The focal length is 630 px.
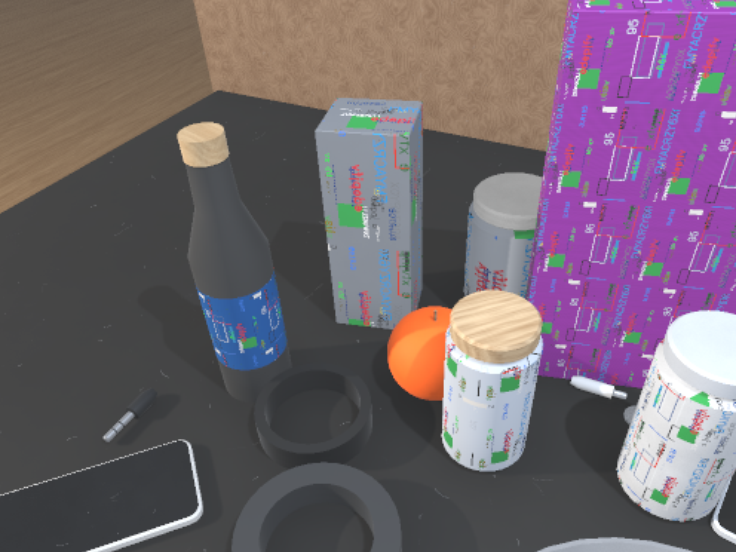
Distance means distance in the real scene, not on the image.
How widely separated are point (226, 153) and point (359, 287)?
0.196m

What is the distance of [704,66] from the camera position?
1.181 feet

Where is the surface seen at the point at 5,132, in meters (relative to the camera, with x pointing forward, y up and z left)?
(2.538, 0.568, 1.444)

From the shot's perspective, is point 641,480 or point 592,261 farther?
point 592,261

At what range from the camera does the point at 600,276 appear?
461 mm

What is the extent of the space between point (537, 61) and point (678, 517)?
576 millimetres

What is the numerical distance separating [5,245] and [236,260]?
0.447m

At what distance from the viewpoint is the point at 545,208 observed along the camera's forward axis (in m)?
0.437

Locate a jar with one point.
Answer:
(699, 413)

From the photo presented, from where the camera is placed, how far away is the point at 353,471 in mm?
442

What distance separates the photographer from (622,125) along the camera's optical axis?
0.390 meters

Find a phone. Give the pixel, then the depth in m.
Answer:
[83, 515], 0.443 m

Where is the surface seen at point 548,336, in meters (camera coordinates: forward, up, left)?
(0.506, -0.049, -0.147)

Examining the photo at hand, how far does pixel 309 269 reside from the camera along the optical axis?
2.212 feet

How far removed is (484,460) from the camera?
44.9 centimetres

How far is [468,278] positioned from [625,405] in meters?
0.180

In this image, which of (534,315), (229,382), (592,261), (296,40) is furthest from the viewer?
(296,40)

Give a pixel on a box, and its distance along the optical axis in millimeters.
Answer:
(730, 158), 387 millimeters

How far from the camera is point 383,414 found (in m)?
0.511

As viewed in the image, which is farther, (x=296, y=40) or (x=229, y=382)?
(x=296, y=40)
